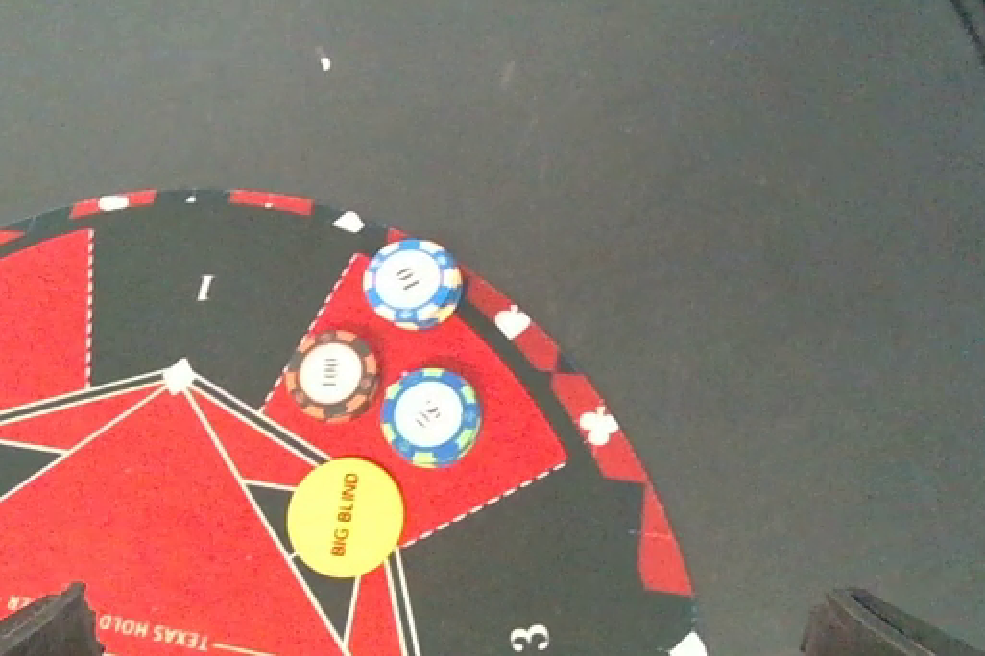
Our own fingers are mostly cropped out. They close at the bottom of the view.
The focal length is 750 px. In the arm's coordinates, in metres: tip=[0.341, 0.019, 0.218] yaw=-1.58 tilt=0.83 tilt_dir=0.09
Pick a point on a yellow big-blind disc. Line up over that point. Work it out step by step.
Yellow big-blind disc: pixel (346, 511)
Going straight down, the gripper lands at: (503, 652)
Gap right in the image: about -0.064 m
Gap up in the image: about 0.054 m
Image right, in the arm's axes = (cos(yaw), sin(yaw)) = (cos(-1.58), sin(-1.58)) = (-0.009, -1.000)
Image up, in the arm's axes = (-sin(yaw), cos(yaw)) = (1.000, -0.009)
Move = gap right * image right + gap up * image up = -0.064 * (-0.009, -1.000) + 0.054 * (1.000, -0.009) = (0.055, 0.064) m
Target = tip + move = (0.341, 0.019) + (0.055, 0.064) = (0.396, 0.083) m
Distance to move = sqrt(0.055^2 + 0.064^2) = 0.084 m
Lined up to begin with (within 0.02 m)? 0.084 >= 0.02, so no
